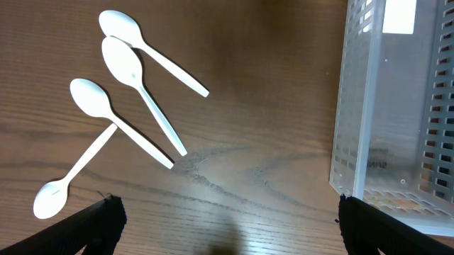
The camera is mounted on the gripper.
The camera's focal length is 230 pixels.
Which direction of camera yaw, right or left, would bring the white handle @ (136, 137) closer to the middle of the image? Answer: Left
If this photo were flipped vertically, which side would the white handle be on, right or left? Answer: Left
